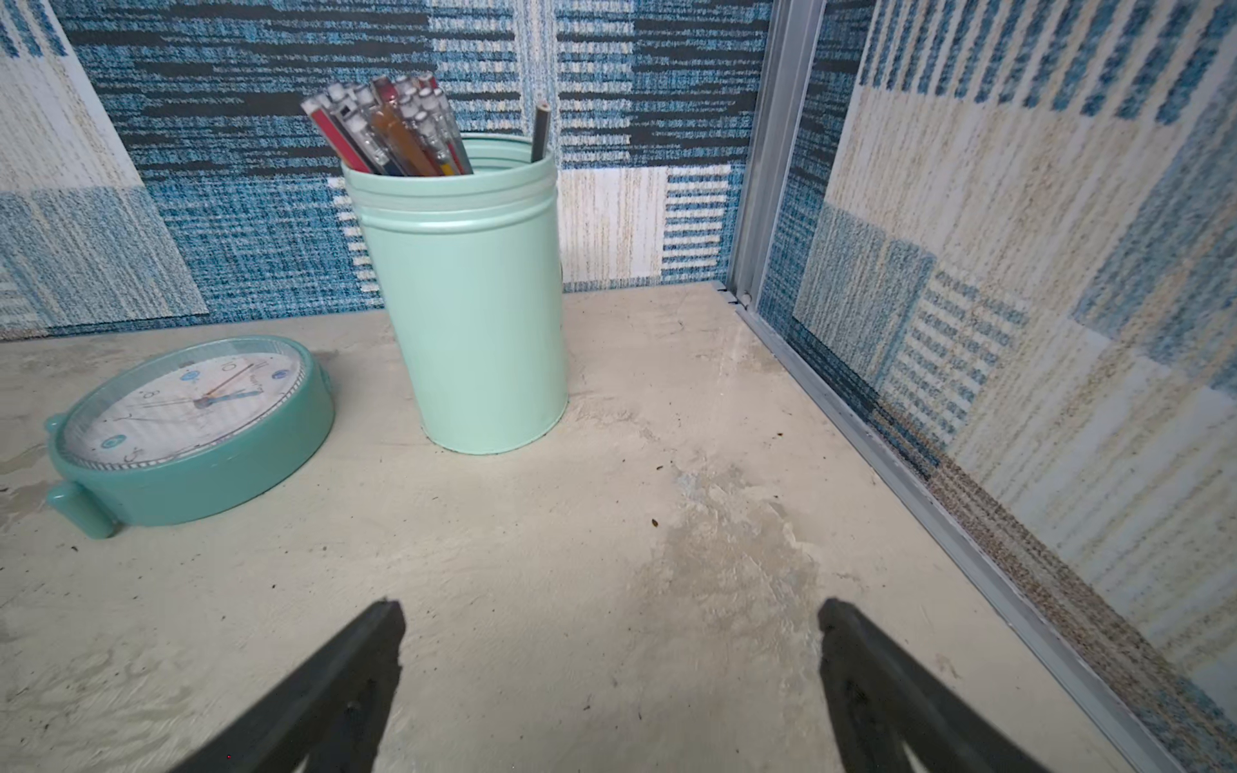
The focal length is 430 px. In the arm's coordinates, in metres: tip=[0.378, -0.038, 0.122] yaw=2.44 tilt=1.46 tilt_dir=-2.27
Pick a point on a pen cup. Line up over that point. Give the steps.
Pen cup: pixel (469, 301)
Spot straight below the gripper: below the picture
Offset right in the picture ≈ -0.075 m
Offset up in the picture ≈ 0.157 m
Picture right, in the arm's axes = (cos(yaw), sin(yaw)) = (cos(2.44), sin(2.44)) = (-0.764, 0.645)
Picture up, in the arm's axes = (-sin(yaw), cos(yaw)) = (-0.645, -0.764)
Move = offset right × picture right + offset up × picture up = -0.075 × (-0.764, 0.645) + 0.157 × (-0.645, -0.764) = (-0.044, -0.168) m
Goal = tip + move = (0.378, -0.038) + (-0.044, -0.168) = (0.334, -0.206) m
Distance to move = √((-0.044)² + (-0.168)²) = 0.174 m
Already lined up (within 0.02 m)? 0.174 ≥ 0.02, so no
